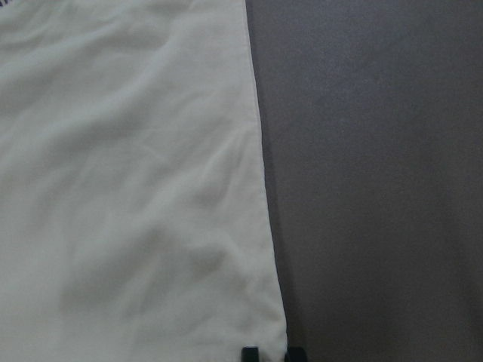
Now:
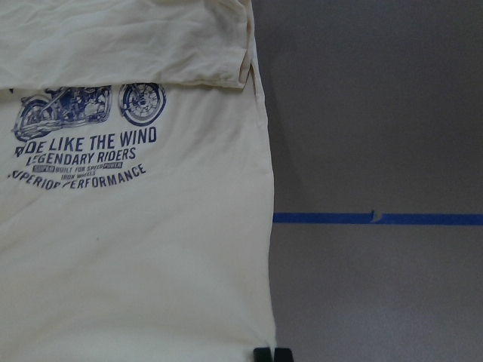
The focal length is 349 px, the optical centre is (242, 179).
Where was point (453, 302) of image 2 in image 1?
out of view
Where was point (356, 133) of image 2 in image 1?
[464, 312]
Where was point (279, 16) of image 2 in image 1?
[299, 93]
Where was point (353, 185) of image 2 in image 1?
out of view
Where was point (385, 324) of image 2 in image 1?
out of view
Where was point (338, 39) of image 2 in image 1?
[405, 135]
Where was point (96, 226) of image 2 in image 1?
out of view
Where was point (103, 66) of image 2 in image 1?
out of view
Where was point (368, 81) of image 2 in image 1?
[471, 211]
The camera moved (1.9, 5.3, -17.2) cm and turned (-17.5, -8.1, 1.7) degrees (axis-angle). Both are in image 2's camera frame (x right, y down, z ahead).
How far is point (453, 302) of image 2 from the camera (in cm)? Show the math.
Match in image 1: out of view, so can't triangulate
Depth ≈ 31.7 cm
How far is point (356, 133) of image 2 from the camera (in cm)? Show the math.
Match in image 1: (464, 312)
Lens distortion: small
With the camera's turn undone = (464, 312) rotated by (17.5, 8.1, -1.7) degrees = (525, 199)
Disparity in x = 525 − 356 = 169 px
Pixels from centre = 525 − 242 = 283 px
Depth = (focal length × move right − pixels from centre × move ahead) ÷ disparity = (349 × 1.9 − 283 × (-17.2)) ÷ 169 = (663.1 − (-4867.6)) ÷ 169 = 5530.7 ÷ 169 = 32.7 cm
